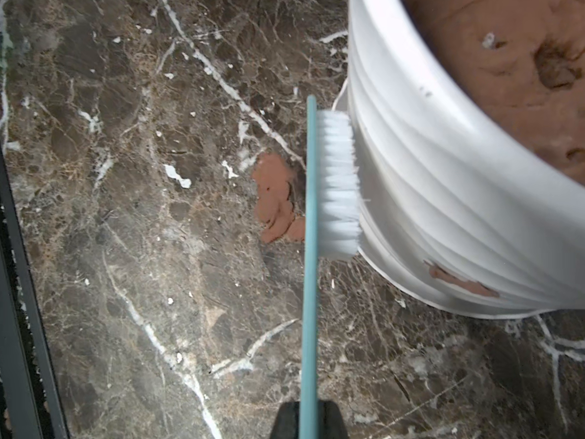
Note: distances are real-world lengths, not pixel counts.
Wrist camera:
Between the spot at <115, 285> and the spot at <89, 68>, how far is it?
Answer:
Just about 19.7 cm.
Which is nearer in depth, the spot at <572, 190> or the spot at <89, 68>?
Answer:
The spot at <572, 190> is closer.
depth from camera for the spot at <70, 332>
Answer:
Looks like 26.1 cm.
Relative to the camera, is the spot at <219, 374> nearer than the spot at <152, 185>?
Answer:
yes
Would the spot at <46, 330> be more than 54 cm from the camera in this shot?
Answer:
no
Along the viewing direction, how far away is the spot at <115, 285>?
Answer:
Its depth is about 26.6 cm.
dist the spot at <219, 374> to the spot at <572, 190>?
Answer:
It's about 23.5 cm.
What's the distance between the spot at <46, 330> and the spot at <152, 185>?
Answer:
~13.3 cm
